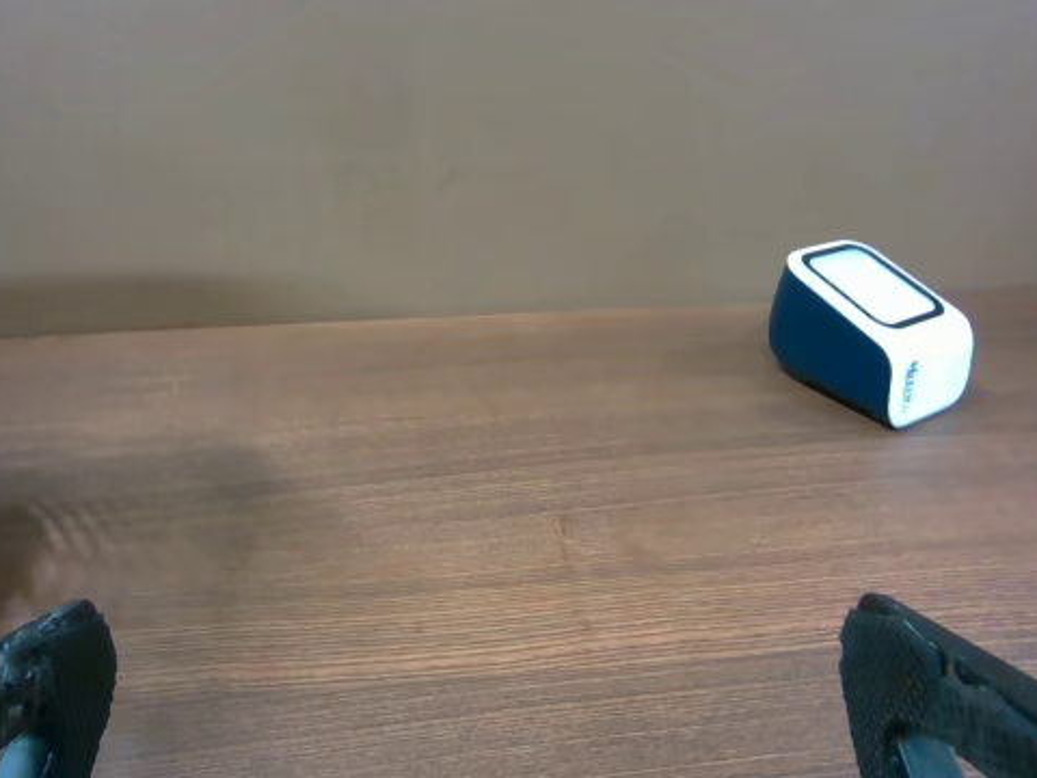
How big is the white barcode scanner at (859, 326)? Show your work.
Real size ~ 13.7 cm
Endpoints: (779, 286), (966, 380)
Size in pixels = sqrt((966 - 779)**2 + (380 - 286)**2) = 209 px
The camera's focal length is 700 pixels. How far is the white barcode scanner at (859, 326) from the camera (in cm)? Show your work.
Depth = focal length * real size / size in pixels = 700 * 13.7 / 209 = 45.9 cm
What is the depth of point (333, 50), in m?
0.532
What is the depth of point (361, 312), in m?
0.640
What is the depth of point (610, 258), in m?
0.633
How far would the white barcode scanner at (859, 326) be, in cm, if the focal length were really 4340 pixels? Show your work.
Depth = focal length * real size / size in pixels = 4340 * 13.7 / 209 = 284.5 cm
